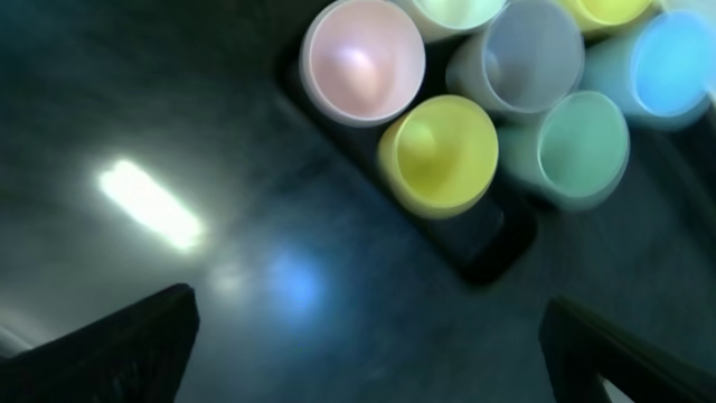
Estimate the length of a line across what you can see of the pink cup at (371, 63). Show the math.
Real size ≈ 8.0 cm
Edge pixels: (300, 63), (424, 63)
Apparent size = 424 − 300 = 124 px
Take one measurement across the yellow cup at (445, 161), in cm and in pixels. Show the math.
Real size ≈ 7.8 cm
Edge pixels: (412, 111), (474, 204)
Apparent size = √((474 − 412)² + (204 − 111)²) = 112 px
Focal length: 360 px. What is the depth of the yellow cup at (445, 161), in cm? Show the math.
Distance from the camera = focal length × real size / apparent size = 360 × 7.8 / 112 = 25.1 cm
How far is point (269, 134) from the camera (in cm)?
31.1
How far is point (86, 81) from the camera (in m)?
0.280
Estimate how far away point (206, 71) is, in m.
0.295
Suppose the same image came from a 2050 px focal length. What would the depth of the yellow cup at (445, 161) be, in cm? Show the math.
Distance from the camera = focal length × real size / apparent size = 2050 × 7.8 / 112 = 142.8 cm
